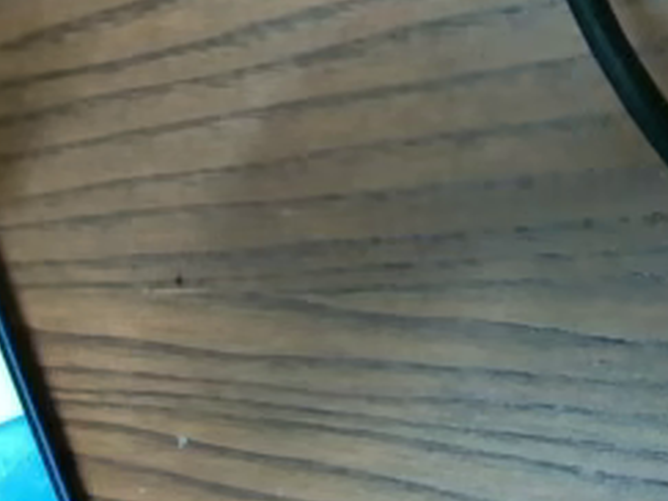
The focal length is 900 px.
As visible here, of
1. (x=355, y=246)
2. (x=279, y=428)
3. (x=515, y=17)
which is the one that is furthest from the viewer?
(x=279, y=428)

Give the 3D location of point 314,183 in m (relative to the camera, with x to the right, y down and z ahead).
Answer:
(-0.004, -0.012, 0.158)

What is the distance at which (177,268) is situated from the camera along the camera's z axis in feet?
0.578

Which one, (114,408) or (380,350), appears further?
(114,408)

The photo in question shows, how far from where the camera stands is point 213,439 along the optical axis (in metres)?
0.189

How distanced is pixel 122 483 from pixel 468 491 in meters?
0.080

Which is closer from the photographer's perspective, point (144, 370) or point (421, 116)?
point (421, 116)

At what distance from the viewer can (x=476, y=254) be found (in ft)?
0.501

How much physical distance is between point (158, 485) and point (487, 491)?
0.244 ft

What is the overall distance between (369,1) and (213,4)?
2.9 centimetres

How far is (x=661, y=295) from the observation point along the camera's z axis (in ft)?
0.473

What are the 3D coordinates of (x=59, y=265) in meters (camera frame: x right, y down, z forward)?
(-0.058, 0.003, 0.187)

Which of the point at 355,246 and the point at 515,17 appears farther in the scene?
the point at 355,246

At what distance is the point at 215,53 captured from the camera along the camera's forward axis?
15.6 centimetres

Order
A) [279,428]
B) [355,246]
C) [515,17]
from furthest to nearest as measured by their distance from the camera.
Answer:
[279,428], [355,246], [515,17]

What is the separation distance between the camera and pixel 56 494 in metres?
0.199

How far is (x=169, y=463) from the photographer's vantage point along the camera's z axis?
0.641 feet

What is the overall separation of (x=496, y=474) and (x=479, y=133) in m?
0.064

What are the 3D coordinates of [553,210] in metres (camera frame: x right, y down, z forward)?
(0.035, -0.007, 0.145)

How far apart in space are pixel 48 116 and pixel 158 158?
26mm

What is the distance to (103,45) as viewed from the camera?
164mm

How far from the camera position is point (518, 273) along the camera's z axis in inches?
5.95

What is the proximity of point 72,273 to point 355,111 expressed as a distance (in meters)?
0.074
